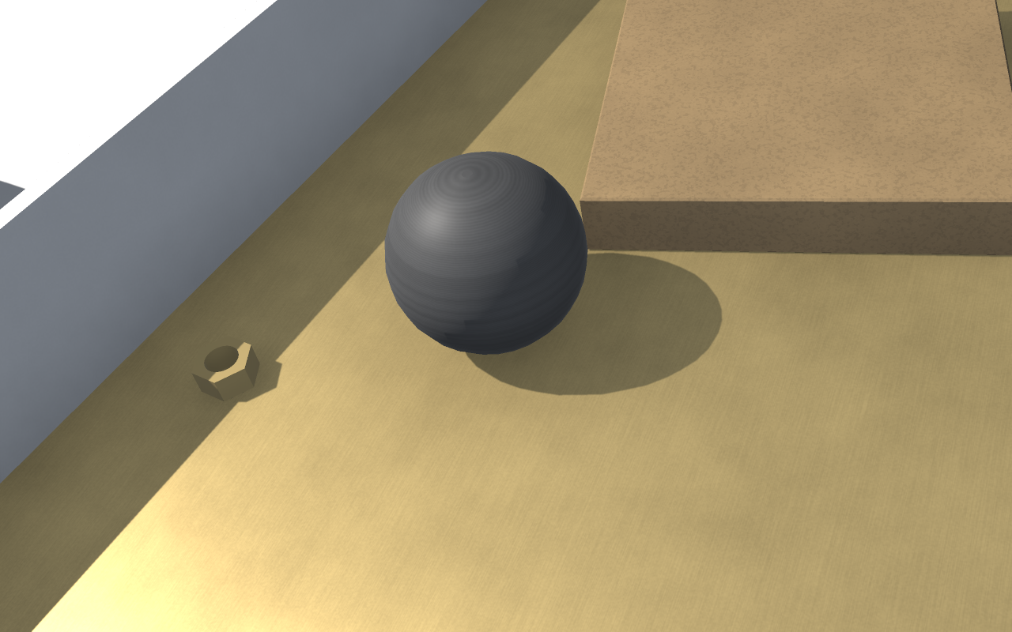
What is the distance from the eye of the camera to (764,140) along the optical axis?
399 millimetres

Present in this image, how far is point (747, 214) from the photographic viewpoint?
383 millimetres

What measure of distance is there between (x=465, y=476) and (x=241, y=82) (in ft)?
0.592

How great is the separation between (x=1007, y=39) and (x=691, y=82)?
0.458 feet

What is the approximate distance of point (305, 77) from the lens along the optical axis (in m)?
0.452

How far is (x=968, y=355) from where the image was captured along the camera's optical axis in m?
0.348

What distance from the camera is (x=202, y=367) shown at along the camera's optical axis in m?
0.385

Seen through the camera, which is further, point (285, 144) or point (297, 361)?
point (285, 144)

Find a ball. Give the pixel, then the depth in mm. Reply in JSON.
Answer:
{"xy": [485, 253], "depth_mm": 334}

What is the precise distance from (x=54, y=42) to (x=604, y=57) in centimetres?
29.7

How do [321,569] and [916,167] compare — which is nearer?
[321,569]

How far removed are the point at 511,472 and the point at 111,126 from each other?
181mm

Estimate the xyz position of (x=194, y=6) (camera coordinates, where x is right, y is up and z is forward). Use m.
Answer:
(-0.165, 0.164, 0.590)

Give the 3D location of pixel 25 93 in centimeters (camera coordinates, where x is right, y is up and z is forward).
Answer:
(-23.9, 11.1, 55.4)

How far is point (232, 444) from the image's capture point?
1.220 ft

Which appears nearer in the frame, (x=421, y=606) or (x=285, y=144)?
(x=421, y=606)

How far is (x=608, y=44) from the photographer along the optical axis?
1.657 ft

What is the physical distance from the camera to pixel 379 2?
48.0 cm
